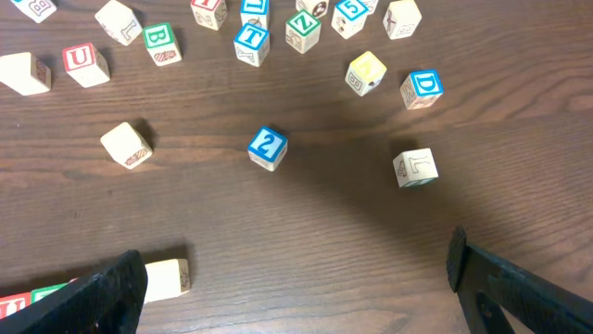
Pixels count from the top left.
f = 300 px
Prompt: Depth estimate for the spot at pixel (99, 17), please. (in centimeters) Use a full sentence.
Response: Along the camera's viewing axis, the spot at pixel (99, 17) is 33.2 centimeters out.

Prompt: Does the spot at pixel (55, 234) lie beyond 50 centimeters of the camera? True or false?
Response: false

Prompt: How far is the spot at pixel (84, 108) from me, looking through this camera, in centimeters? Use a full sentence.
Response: In camera coordinates, the spot at pixel (84, 108) has a depth of 33.1 centimeters.

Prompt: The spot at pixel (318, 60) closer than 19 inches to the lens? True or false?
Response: true

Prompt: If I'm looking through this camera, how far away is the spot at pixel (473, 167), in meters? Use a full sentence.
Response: The camera is separated from the spot at pixel (473, 167) by 0.328 meters.

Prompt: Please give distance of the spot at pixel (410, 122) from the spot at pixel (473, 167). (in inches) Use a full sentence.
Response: The Euclidean distance from the spot at pixel (410, 122) to the spot at pixel (473, 167) measures 3.3 inches.

